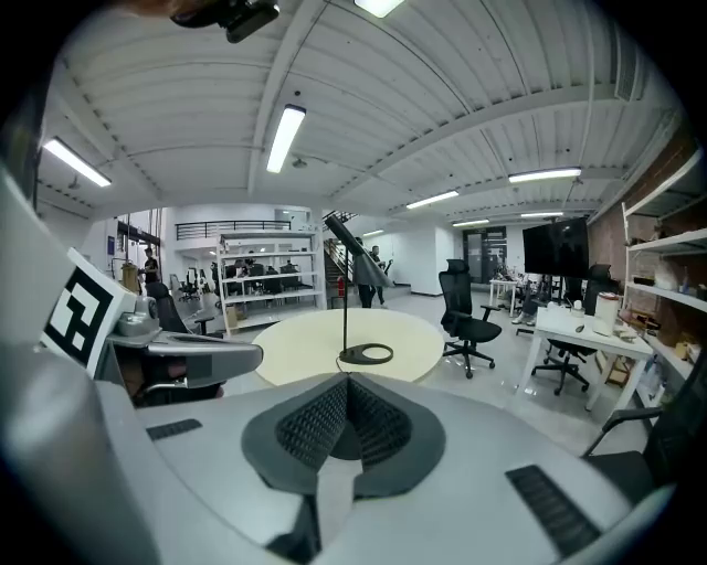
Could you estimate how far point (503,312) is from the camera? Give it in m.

3.10 metres

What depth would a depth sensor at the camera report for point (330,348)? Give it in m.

0.75 metres

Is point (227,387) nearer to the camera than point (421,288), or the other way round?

point (227,387)

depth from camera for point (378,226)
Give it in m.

5.93 metres

